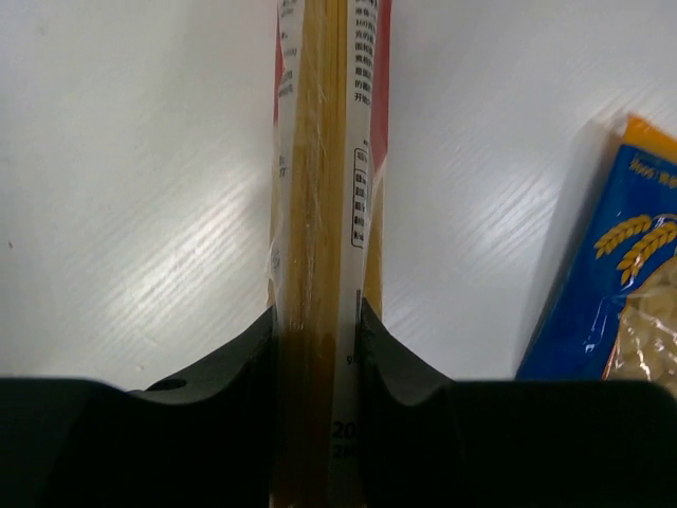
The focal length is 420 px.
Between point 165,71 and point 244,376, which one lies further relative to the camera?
point 165,71

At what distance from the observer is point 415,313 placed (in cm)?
24.6

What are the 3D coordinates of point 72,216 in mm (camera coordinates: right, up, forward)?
(-137, 21, 212)

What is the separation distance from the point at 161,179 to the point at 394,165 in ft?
0.405

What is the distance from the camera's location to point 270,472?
10.2 centimetres

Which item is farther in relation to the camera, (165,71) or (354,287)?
(165,71)

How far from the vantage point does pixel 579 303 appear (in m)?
0.233

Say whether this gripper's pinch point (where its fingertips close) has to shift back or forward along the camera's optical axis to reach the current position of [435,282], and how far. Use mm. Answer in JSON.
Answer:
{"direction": "forward", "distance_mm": 95}

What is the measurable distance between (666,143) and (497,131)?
91 millimetres

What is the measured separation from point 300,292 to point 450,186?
14.9 cm

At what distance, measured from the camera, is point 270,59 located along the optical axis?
21.0 cm

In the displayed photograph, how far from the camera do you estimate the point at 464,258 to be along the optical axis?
0.243m

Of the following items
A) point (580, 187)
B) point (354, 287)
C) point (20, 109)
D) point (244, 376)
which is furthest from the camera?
point (580, 187)

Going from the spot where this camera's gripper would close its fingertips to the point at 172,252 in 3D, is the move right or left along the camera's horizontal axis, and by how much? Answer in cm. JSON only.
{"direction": "left", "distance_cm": 8.3}

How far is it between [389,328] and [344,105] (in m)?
0.154

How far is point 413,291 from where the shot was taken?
0.243 metres

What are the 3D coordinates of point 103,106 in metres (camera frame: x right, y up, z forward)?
(-0.117, 0.075, 0.204)

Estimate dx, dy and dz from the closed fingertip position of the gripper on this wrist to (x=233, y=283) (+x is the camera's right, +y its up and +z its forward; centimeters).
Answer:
(-5.2, 0.3, 8.0)

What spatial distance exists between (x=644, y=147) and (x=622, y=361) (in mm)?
118

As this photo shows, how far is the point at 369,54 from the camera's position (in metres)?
0.129

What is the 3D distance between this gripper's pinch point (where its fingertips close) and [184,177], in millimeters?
115

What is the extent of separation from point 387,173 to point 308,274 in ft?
0.426

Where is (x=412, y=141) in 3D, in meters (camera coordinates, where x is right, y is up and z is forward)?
(0.040, 0.064, 0.226)

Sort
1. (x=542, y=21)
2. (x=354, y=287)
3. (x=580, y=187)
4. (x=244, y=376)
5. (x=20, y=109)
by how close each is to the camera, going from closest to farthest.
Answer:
(x=244, y=376) → (x=354, y=287) → (x=20, y=109) → (x=542, y=21) → (x=580, y=187)

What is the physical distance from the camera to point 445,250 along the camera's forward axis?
24.1 centimetres

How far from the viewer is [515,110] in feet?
0.755

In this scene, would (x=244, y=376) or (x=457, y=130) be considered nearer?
(x=244, y=376)
